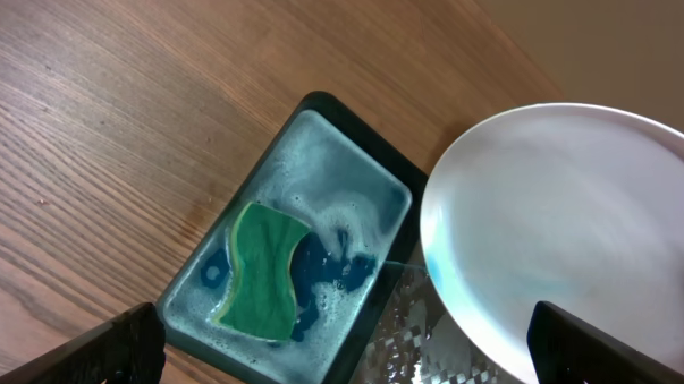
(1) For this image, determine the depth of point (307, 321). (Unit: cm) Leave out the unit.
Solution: 36.8
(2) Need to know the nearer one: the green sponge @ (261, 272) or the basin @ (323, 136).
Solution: green sponge
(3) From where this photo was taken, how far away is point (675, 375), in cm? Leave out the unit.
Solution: 5.9
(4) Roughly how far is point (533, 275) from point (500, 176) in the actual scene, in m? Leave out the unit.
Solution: 0.068
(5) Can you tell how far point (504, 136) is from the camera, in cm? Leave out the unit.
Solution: 20.8
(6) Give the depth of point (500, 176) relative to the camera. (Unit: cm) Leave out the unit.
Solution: 22.1
